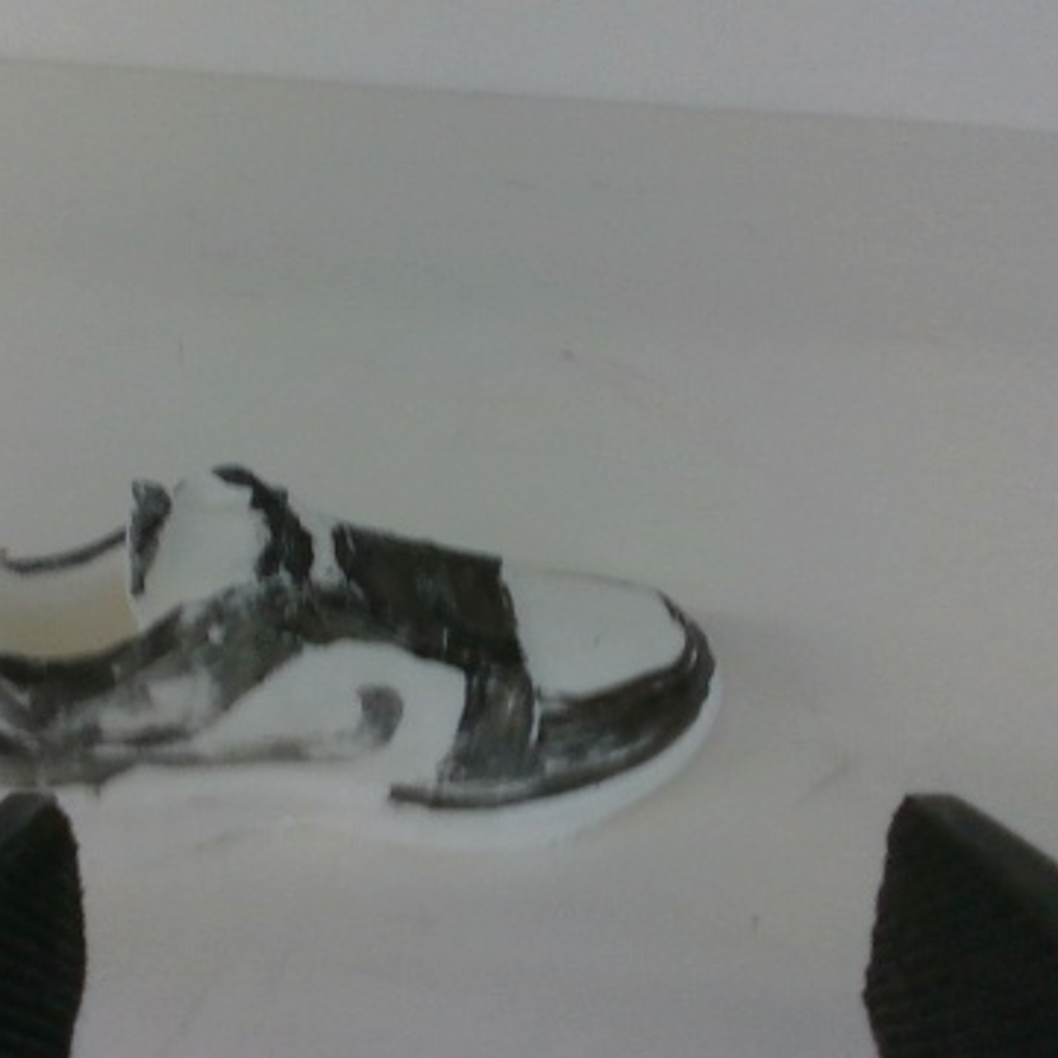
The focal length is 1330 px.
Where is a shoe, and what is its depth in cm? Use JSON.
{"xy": [274, 645], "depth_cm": 26.8}
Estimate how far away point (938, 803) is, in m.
0.111
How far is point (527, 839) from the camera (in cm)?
27.8
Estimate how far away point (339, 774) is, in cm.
27.4
